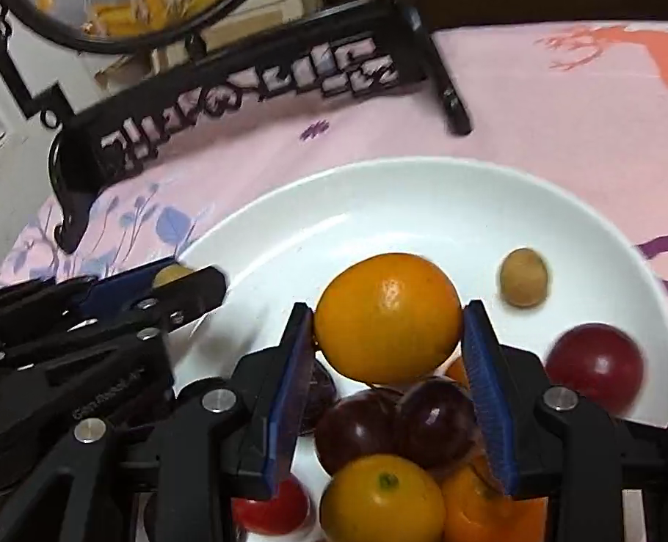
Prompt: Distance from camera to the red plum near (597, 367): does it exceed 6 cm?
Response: yes

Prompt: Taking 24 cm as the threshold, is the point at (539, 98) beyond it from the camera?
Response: yes

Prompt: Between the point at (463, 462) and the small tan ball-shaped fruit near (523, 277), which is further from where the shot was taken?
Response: the small tan ball-shaped fruit near (523, 277)

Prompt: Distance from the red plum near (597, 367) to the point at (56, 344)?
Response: approx. 17 cm

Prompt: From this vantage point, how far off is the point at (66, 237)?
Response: approx. 38 cm

